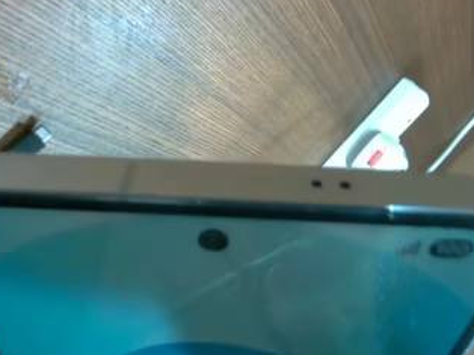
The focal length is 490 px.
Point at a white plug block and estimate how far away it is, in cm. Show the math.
Location: (391, 118)
Opposite edges: (364, 119), (405, 157)
Apparent size = √((405 − 364)² + (157 − 119)²) = 56 px
True size ≈ 5.6 cm
Distance from the camera = focal length × true size ÷ apparent size = 490 × 5.6 ÷ 56 = 49.0 cm
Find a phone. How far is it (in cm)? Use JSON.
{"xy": [227, 311], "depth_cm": 6.4}
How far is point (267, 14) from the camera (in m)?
0.305
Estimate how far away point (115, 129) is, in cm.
29.4
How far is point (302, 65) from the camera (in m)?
0.367
